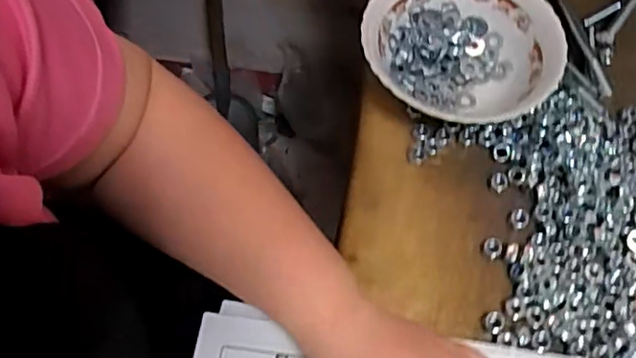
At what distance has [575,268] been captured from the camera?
0.40 meters

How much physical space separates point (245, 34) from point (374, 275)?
2.651 feet

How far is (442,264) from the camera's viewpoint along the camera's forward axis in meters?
0.41

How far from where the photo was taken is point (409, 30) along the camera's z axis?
470 millimetres

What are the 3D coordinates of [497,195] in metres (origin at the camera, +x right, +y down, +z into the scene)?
(0.129, 0.012, 0.428)

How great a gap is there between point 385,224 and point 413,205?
0.03 m

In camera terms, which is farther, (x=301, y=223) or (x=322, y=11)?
(x=322, y=11)

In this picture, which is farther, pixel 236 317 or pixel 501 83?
pixel 501 83

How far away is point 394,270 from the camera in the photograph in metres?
0.41

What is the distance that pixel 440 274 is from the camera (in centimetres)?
40.3

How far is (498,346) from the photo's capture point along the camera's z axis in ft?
1.22

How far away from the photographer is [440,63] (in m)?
0.47

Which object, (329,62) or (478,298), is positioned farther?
(329,62)

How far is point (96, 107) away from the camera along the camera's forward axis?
290mm

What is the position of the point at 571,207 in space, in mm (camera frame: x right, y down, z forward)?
(176, 20, 411)

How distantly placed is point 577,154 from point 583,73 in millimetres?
84

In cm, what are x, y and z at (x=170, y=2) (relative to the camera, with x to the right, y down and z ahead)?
(-26.2, -31.3, 107.9)

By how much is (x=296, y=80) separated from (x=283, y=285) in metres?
0.83

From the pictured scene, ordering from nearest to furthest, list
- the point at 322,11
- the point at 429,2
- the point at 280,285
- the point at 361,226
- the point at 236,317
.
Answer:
the point at 280,285
the point at 236,317
the point at 361,226
the point at 429,2
the point at 322,11

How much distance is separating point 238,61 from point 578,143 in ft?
2.87

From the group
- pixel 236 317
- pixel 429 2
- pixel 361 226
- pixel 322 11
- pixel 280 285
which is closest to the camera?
pixel 280 285

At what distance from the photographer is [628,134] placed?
17.70 inches

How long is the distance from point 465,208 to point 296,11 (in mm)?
683
